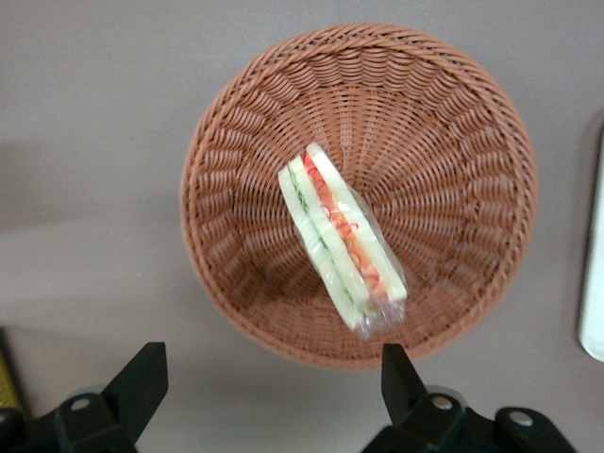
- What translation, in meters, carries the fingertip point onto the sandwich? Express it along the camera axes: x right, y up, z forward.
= 0.040, 0.045, 0.106
